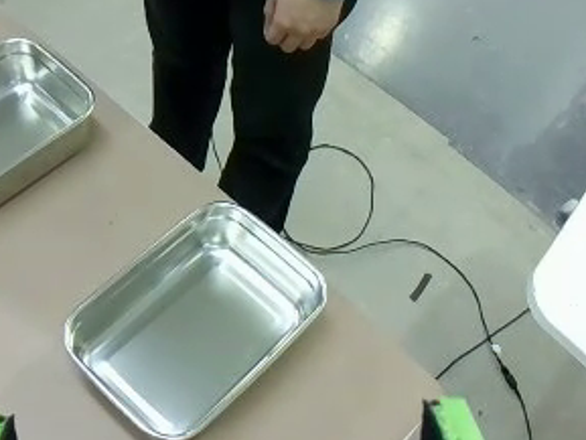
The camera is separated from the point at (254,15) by 102.2 centimeters.
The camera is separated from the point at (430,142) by 197.7 centimeters.
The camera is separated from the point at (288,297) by 59.5 centimeters.
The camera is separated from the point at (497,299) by 174.3 centimeters.
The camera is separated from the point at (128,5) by 209.1 centimeters.
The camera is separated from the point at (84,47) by 195.8 centimeters.
